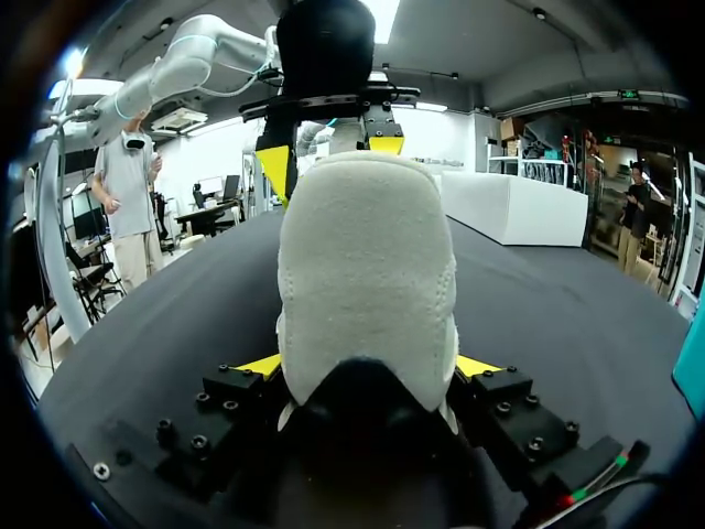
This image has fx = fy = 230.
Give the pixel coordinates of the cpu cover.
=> I don't see any cpu cover in this image.
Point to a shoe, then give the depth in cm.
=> (369, 254), 6.8 centimeters
